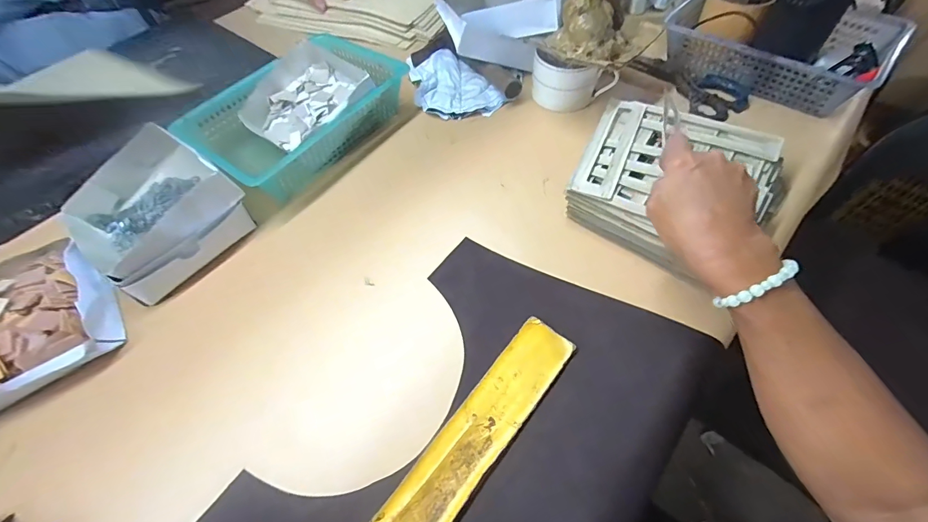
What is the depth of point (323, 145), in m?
0.47
